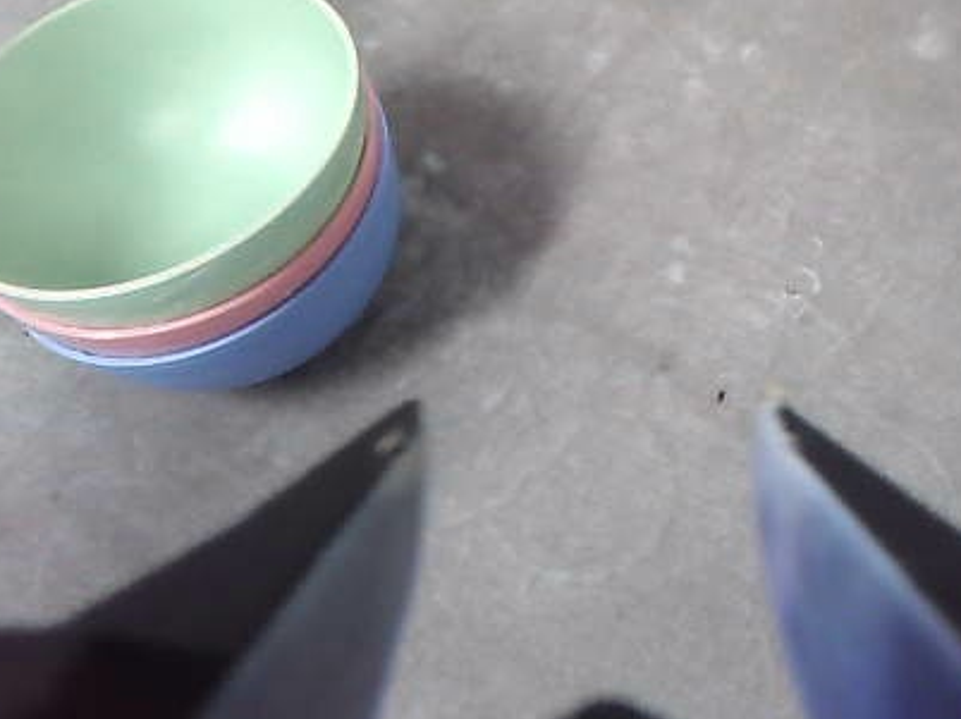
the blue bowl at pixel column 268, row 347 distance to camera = 36.8 cm
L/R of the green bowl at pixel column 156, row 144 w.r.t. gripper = left
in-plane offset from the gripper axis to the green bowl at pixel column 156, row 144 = left by 17.9 cm and down by 6.0 cm
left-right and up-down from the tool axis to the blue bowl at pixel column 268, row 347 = left by 11.0 cm and down by 10.2 cm
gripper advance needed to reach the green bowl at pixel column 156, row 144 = 31.2 cm
